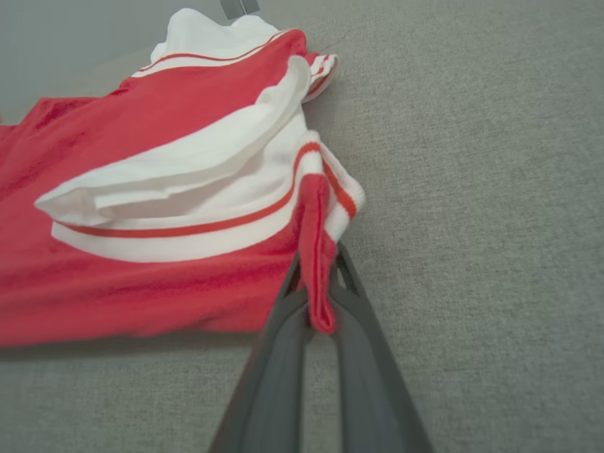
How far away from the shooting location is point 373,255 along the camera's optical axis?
0.14 metres

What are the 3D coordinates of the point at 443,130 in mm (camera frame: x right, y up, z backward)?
(75, 50, -160)

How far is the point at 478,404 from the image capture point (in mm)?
102

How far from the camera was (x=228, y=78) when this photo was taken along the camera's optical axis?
22.7cm

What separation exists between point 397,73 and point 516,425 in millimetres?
191

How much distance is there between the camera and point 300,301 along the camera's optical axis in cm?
7.7

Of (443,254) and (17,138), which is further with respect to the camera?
(17,138)

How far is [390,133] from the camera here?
0.17 meters

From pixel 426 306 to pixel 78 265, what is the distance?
0.557ft

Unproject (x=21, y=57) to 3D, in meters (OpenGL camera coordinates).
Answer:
(-0.692, 0.418, -0.744)

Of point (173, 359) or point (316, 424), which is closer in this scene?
point (316, 424)

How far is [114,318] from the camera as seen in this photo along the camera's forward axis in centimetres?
14.6

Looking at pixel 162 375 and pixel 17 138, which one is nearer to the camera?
pixel 162 375

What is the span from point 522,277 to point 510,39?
0.17 m

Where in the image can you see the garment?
(128, 208)

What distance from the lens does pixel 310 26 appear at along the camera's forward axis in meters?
0.27

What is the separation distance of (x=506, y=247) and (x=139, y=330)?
0.17 m

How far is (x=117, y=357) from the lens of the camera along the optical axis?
147 millimetres
